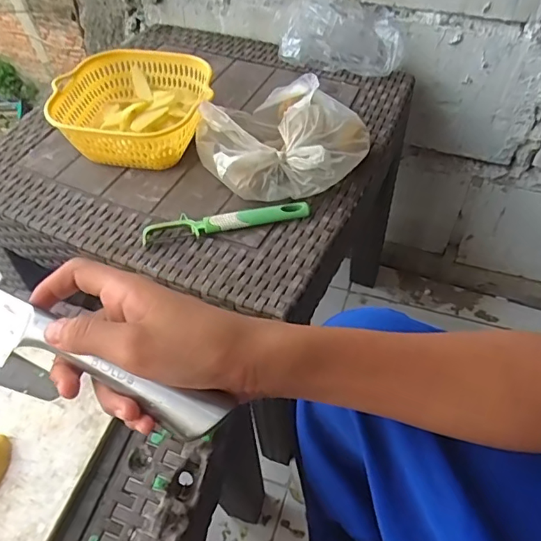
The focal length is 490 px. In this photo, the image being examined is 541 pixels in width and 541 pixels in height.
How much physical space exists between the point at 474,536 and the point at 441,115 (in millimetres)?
640

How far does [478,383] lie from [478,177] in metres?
0.634

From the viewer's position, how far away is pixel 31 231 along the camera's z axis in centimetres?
53.5

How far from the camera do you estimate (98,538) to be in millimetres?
340

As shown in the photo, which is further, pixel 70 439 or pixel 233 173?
pixel 233 173

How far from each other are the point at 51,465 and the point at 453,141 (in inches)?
28.85

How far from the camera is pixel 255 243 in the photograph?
0.503 meters

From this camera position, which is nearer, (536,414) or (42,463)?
(536,414)

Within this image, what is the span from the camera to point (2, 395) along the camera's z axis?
0.394 metres

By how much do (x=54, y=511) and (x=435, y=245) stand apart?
0.821 m

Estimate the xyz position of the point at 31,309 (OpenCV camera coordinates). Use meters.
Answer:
(-0.143, 0.023, 0.298)

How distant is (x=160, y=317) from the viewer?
0.889 ft

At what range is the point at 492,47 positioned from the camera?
0.679 metres

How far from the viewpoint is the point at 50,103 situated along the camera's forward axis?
54.5 cm

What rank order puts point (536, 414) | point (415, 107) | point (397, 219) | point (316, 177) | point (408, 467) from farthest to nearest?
point (397, 219)
point (415, 107)
point (316, 177)
point (408, 467)
point (536, 414)

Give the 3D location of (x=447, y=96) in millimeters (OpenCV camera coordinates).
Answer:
(272, -267, 752)

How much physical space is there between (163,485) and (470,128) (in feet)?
2.265

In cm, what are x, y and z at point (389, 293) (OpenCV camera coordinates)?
(24.3, 4.6, 100.5)

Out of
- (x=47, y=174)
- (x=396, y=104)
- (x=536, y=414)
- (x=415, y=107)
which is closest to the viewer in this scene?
(x=536, y=414)

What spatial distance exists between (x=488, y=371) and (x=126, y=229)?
0.374m

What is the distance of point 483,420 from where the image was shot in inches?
11.92

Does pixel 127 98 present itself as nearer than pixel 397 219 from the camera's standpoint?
Yes

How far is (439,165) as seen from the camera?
2.798ft
